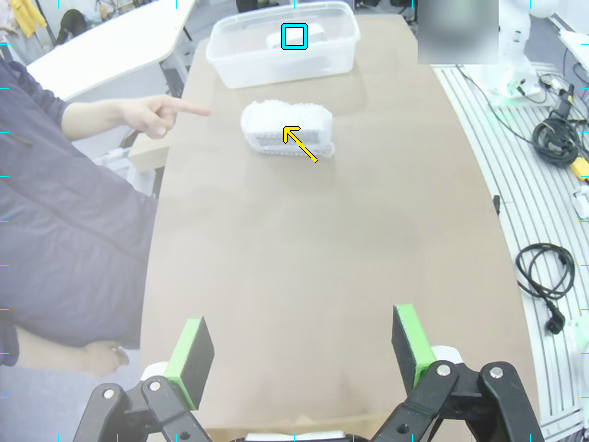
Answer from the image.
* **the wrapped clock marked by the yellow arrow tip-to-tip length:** 15.5cm
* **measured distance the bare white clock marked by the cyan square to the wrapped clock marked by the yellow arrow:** 29.5cm
